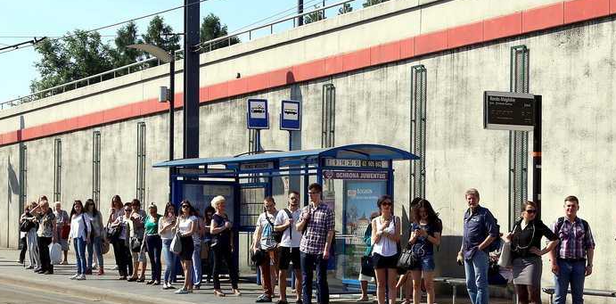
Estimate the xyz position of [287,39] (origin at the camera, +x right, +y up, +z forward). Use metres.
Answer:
(-0.49, 2.70, 23.36)

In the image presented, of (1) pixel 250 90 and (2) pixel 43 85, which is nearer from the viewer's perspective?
(1) pixel 250 90

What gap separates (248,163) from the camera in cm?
1923

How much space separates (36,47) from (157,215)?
61.5m

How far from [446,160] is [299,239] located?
14.0 ft

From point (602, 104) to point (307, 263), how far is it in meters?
5.37

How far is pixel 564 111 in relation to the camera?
16.0 meters

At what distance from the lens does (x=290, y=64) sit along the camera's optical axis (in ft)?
75.9

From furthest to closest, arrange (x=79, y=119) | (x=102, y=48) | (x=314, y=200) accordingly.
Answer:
(x=102, y=48) > (x=79, y=119) > (x=314, y=200)

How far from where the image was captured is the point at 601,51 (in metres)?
15.5

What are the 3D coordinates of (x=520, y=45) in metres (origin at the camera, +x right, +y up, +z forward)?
(3.70, 1.85, 16.88)

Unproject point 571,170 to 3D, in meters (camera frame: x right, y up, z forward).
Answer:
(4.31, -0.31, 15.78)

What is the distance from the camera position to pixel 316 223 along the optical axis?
46.5ft

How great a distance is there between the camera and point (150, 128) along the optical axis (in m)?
29.4

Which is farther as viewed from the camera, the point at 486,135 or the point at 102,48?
the point at 102,48

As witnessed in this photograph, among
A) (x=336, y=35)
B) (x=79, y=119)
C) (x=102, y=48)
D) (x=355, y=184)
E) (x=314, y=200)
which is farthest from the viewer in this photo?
(x=102, y=48)

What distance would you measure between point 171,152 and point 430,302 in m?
11.4

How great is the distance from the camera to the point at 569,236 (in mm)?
12221

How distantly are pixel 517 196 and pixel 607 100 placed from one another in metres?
2.39

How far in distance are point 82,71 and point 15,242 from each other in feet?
135

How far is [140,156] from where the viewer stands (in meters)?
29.8

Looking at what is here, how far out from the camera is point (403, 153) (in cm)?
1650
